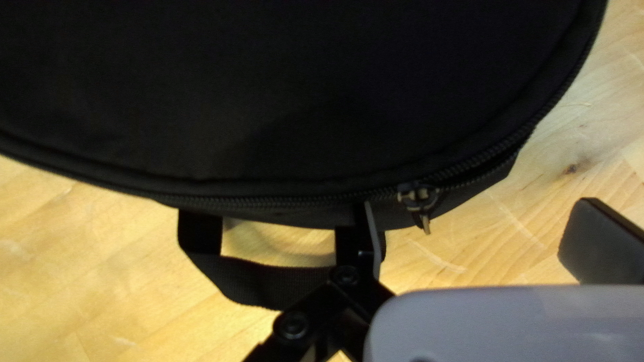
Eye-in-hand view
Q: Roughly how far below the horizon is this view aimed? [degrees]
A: 82 deg
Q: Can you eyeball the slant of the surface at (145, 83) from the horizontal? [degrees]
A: 1 deg
